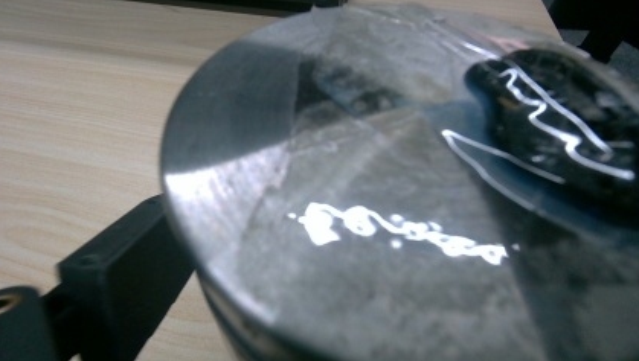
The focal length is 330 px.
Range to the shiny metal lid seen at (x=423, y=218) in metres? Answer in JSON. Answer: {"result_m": 0.026}
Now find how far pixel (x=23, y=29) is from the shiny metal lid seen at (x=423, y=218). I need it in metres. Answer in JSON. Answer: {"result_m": 0.380}
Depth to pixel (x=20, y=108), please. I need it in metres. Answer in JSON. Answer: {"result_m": 0.209}
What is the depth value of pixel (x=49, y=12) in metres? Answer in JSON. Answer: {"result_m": 0.296}
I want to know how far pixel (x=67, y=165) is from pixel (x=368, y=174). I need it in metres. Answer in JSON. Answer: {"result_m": 0.206}
